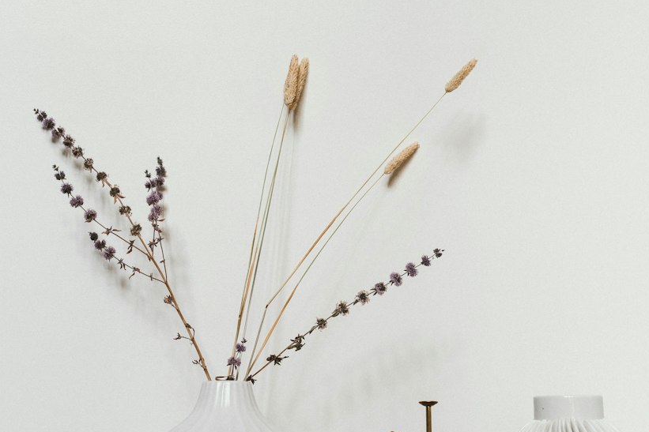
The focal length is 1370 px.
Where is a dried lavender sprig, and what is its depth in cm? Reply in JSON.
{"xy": [123, 212], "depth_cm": 114.0}
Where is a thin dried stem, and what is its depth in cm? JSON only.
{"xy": [255, 232], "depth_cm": 117.8}
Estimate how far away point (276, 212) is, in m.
1.187
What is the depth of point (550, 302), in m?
1.177
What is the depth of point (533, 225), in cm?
119.0
